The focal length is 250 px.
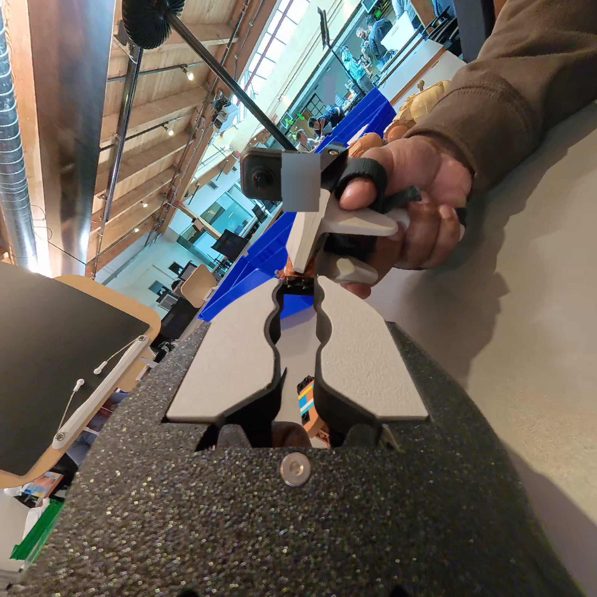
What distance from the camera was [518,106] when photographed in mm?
205

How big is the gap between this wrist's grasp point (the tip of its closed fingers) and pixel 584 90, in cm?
29.7

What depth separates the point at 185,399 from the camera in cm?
6.8

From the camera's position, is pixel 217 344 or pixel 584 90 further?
pixel 584 90

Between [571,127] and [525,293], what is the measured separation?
18.1 centimetres

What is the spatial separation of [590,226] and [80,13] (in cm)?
282.5

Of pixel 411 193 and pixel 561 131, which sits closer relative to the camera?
pixel 411 193

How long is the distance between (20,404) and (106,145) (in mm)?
4871

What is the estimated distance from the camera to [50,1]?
1.610 metres

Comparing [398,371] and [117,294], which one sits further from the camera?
[117,294]

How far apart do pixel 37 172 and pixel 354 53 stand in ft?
17.803

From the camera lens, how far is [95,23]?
5.434 feet

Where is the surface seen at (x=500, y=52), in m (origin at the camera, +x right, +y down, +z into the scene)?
(0.173, -0.211, 0.214)

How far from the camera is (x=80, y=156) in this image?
2533 mm

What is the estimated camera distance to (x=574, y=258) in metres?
0.150

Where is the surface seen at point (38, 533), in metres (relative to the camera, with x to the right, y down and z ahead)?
(-1.349, 1.222, 1.301)

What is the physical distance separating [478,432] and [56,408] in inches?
23.50

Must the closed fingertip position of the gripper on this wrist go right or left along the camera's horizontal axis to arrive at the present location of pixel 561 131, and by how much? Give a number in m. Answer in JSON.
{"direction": "right", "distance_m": 0.236}

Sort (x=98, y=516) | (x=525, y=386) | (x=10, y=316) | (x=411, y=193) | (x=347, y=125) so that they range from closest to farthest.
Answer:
(x=98, y=516)
(x=525, y=386)
(x=411, y=193)
(x=10, y=316)
(x=347, y=125)

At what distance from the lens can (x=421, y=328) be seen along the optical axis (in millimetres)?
202

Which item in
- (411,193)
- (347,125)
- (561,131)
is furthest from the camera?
(347,125)

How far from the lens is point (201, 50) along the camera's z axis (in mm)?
1260

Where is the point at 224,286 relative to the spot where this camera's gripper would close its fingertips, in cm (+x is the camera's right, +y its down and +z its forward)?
(-18.1, -1.9, 46.7)

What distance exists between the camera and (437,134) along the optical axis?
215mm

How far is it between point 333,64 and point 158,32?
5.165 m

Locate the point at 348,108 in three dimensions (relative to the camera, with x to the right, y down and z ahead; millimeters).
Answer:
(924, -3521, 4638)

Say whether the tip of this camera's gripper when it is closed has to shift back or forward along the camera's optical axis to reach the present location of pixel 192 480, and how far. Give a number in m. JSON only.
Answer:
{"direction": "back", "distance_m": 0.096}
